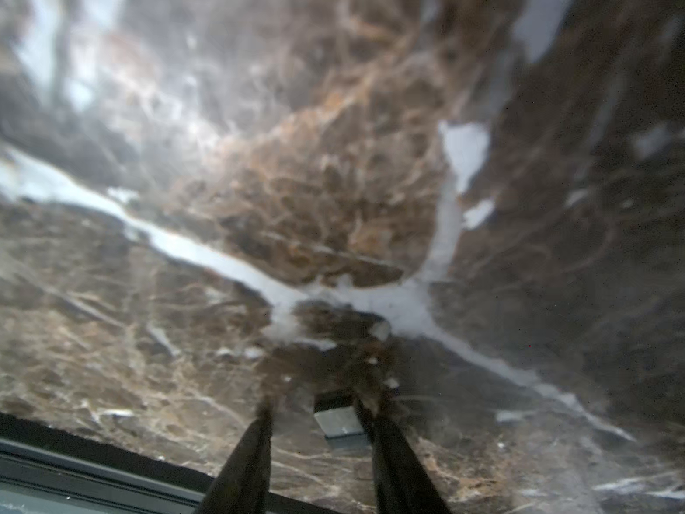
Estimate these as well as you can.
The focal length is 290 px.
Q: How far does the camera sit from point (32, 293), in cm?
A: 6.0
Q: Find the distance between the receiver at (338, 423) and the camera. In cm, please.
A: 8.7
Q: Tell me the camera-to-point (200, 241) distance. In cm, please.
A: 5.4
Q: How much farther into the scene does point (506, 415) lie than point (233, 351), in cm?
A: 2.0
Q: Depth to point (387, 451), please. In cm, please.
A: 7.7
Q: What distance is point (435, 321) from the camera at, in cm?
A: 6.9
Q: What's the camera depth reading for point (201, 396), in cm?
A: 8.4
